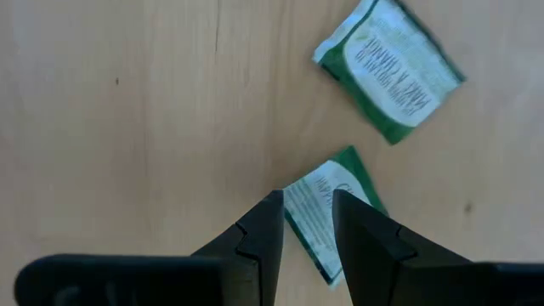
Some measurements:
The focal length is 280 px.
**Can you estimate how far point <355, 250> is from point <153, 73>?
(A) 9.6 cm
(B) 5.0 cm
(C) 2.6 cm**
A

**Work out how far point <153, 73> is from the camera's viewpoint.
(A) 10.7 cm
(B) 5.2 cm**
A

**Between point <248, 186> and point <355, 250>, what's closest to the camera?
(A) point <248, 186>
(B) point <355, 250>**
B

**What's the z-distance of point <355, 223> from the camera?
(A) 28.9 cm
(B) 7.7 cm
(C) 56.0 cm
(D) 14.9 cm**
B

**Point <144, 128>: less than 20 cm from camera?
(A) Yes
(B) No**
A

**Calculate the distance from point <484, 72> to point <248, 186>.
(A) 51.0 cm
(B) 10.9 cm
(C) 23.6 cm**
B

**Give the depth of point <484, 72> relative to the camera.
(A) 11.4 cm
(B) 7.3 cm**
A

